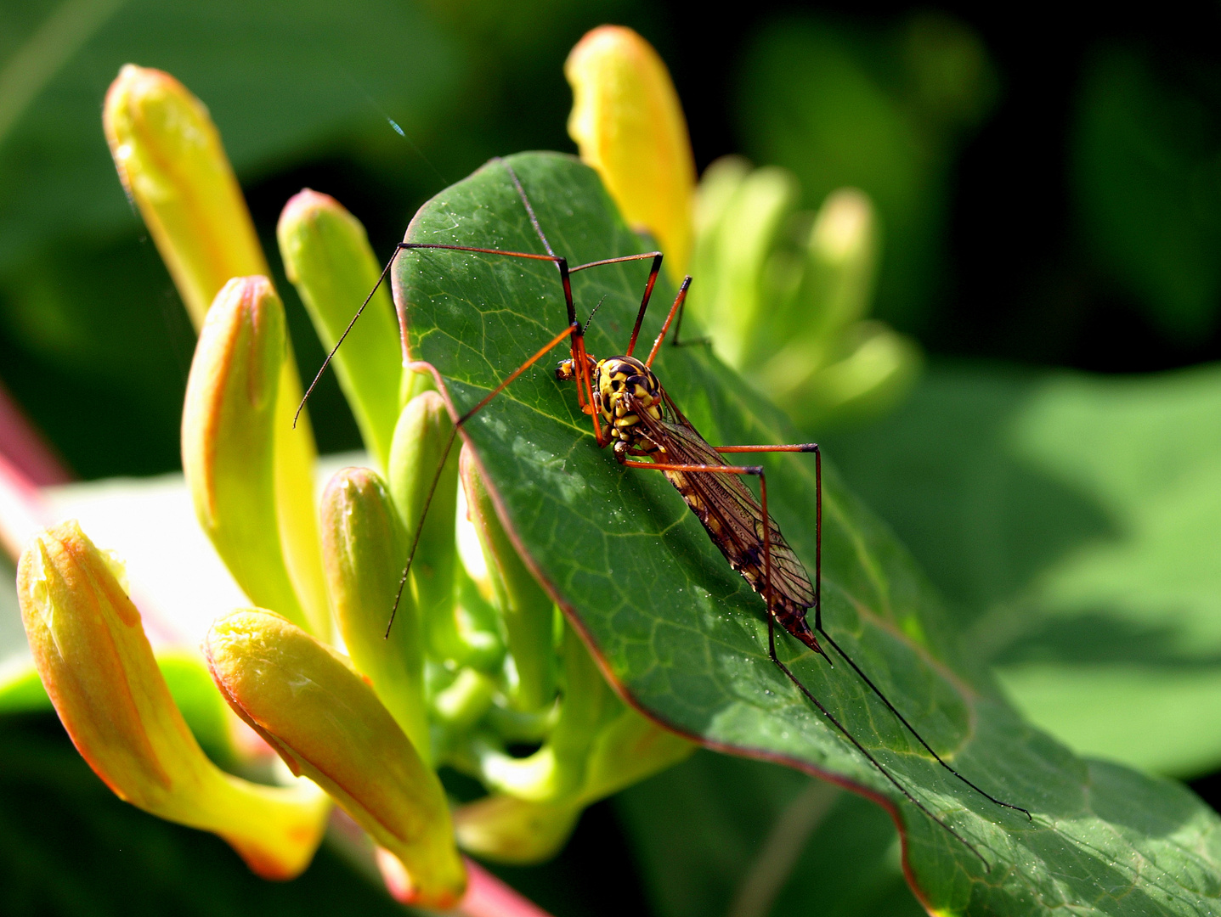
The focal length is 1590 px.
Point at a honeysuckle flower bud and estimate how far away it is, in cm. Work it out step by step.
Pixel: (206, 265)
Endpoints: (132, 64), (327, 631)
Span in the image = √((327 − 132)² + (631 − 64)²) = 600 px
Real span ≈ 2.6 cm
Distance = focal length × real span ÷ span in the image = 1590 × 2.6 ÷ 600 = 6.9 cm
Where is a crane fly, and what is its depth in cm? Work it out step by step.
Pixel: (687, 469)
Endpoints: (443, 244), (1030, 815)
Span in the image = √((1030 − 443)² + (815 − 244)²) = 819 px
Real span ≈ 3.3 cm
Distance = focal length × real span ÷ span in the image = 1590 × 3.3 ÷ 819 = 6.4 cm
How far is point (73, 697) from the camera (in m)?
0.054
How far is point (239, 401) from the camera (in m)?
0.058
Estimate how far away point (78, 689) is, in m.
0.054
